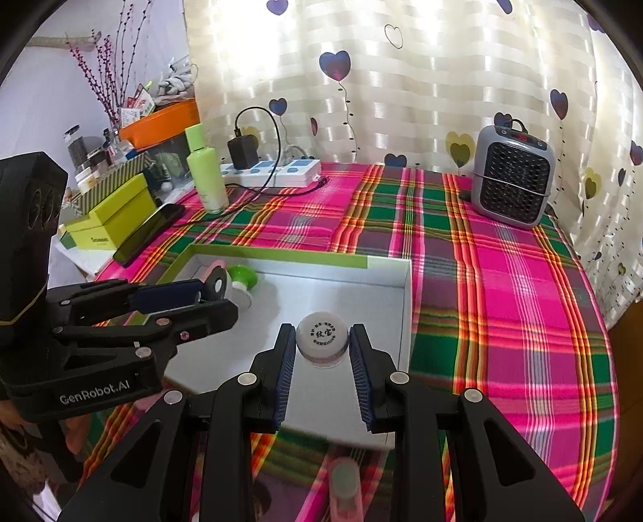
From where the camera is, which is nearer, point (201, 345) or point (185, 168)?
point (201, 345)

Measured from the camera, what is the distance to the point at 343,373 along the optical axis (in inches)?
6.77

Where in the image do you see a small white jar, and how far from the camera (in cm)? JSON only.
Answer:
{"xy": [322, 337], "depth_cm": 11.8}

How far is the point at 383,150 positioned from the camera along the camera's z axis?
1.444ft

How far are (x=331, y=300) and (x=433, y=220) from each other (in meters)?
0.183

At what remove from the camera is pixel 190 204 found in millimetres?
431

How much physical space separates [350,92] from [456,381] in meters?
0.480

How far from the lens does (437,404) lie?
65 mm

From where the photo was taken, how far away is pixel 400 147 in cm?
42.7

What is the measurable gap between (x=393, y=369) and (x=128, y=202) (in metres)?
0.538

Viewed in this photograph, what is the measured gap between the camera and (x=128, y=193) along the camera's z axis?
374mm

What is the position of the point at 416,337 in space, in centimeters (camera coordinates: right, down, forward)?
(7.8, 5.5, 18.4)

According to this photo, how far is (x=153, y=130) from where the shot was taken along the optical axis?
0.409 meters

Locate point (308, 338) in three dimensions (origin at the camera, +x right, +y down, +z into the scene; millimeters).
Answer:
(-5, 34, 119)

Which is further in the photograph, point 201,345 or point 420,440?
point 201,345

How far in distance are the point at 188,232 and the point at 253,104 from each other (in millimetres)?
361

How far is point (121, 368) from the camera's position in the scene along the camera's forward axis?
0.062 m
